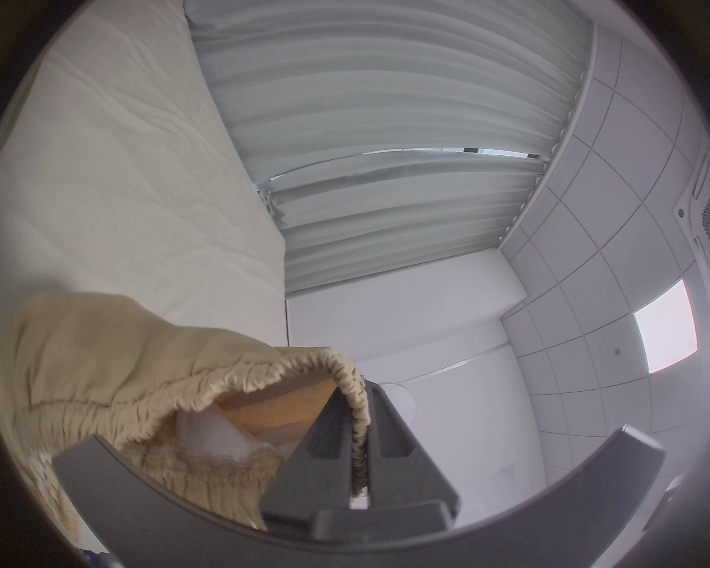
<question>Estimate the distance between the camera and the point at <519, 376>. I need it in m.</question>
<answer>2.05 m</answer>
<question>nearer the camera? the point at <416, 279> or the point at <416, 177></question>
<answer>the point at <416, 177></answer>
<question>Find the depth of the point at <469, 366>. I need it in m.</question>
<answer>2.21 m</answer>
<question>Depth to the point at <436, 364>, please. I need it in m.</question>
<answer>2.27 m</answer>
